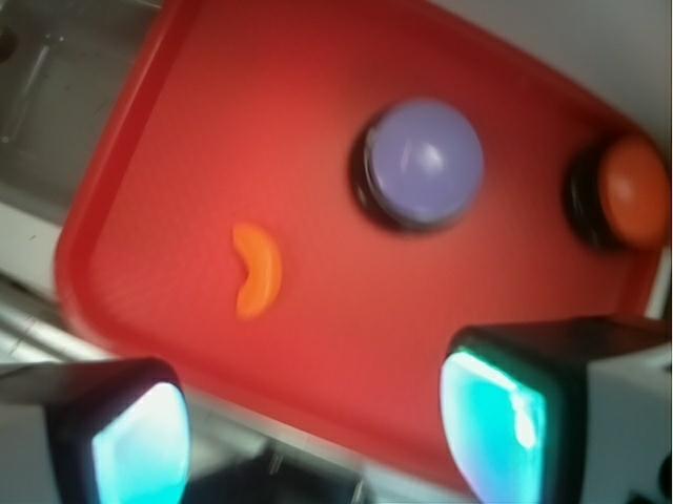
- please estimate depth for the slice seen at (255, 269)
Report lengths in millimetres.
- 222 millimetres.
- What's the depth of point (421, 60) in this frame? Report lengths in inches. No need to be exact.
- 9 inches.
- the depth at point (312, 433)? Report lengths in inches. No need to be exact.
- 9 inches.
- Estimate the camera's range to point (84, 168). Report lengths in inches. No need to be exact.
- 9 inches.
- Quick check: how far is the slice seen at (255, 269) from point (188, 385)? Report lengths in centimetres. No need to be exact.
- 9 centimetres.
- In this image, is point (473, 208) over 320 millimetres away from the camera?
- No.
